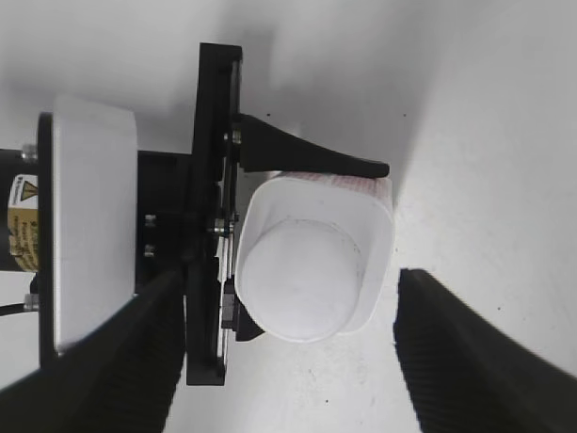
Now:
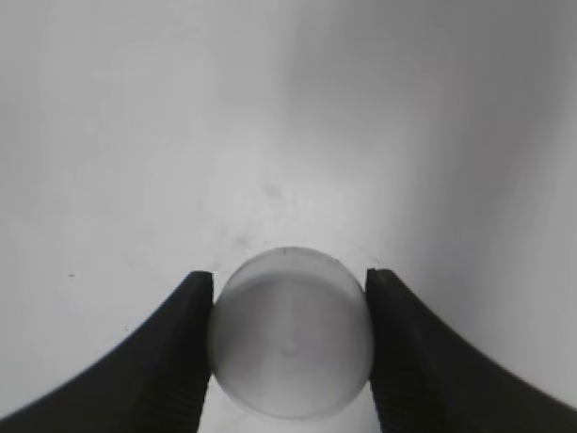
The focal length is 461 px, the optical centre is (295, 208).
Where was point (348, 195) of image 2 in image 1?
out of view
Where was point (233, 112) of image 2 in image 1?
out of view
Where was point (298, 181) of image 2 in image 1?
out of view
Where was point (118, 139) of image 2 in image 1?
[560, 197]
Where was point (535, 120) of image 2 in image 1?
out of view
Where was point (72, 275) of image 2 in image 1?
hidden
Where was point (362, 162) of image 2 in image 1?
out of view
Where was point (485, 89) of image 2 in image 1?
out of view
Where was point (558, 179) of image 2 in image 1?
out of view
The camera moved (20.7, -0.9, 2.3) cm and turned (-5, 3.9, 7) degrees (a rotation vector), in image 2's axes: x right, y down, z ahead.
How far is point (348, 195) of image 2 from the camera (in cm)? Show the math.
Same point in image 1: out of view, so can't triangulate
Estimated depth ≈ 22.3 cm
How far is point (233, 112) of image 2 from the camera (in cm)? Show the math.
Same point in image 1: out of view, so can't triangulate
Estimated depth ≈ 21.8 cm
